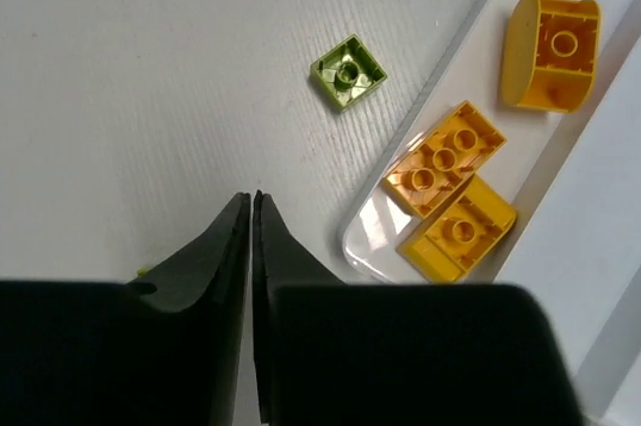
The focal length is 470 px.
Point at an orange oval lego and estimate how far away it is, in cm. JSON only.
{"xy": [552, 52], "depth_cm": 23.9}
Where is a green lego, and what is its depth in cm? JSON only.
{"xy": [349, 74], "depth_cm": 27.6}
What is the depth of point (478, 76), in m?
0.280
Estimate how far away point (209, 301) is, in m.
0.069
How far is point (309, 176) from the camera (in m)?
0.284
